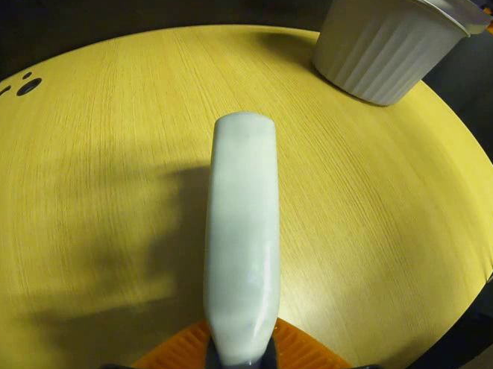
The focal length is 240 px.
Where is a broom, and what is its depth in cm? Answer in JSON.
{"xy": [242, 235], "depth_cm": 10.1}
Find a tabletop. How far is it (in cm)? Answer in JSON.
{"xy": [74, 160], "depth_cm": 17.5}
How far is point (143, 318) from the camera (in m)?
0.14
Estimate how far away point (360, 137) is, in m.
0.23
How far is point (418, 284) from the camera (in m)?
0.18
